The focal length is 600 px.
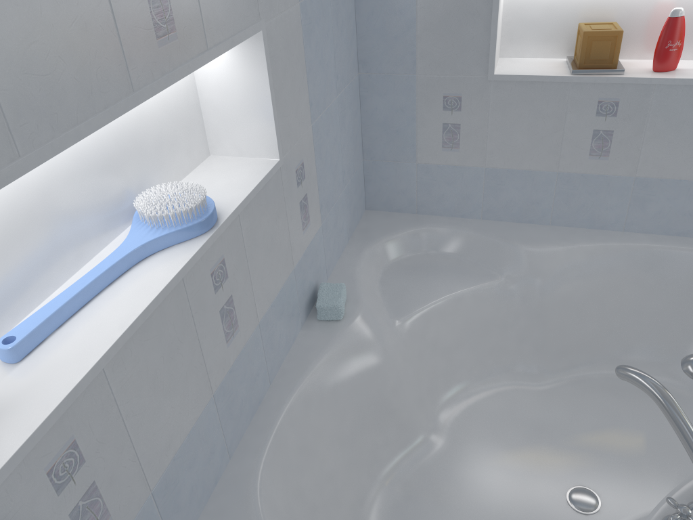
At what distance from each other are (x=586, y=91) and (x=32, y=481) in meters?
1.86

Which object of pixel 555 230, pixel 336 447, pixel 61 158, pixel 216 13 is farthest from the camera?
pixel 555 230

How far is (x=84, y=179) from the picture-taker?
1139 millimetres

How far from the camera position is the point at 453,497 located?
70.8 inches

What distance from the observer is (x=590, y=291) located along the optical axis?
214 centimetres

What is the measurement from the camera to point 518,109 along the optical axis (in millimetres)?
2048

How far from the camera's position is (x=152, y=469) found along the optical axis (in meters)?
1.12

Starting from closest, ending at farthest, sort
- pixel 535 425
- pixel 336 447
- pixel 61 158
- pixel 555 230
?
pixel 61 158 → pixel 336 447 → pixel 535 425 → pixel 555 230

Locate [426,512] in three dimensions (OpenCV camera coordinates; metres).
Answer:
(0.23, 0.74, 1.76)

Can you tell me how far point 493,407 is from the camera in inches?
82.0

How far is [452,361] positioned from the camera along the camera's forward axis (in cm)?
212

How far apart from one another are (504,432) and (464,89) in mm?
1167

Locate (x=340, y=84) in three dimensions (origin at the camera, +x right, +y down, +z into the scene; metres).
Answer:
(-0.02, -0.57, 1.95)

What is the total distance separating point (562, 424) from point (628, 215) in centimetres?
77

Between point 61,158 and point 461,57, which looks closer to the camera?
point 61,158

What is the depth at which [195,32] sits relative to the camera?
1.11 metres

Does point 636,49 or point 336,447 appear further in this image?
point 636,49

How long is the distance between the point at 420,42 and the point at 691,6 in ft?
2.81

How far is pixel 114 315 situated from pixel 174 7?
1.77 feet

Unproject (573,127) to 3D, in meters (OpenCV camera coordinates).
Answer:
(0.77, -0.45, 2.03)

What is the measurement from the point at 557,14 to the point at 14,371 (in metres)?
1.93

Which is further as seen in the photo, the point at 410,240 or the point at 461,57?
the point at 410,240

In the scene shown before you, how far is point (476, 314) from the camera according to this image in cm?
212
